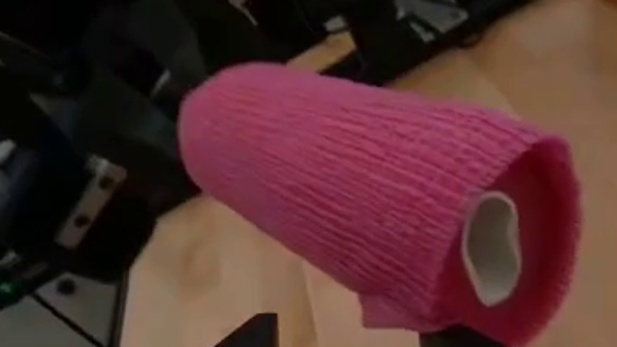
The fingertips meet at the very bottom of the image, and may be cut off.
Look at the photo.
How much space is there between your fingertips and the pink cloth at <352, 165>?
32mm
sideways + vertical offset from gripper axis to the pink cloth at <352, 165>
left: 1mm; up: 32mm
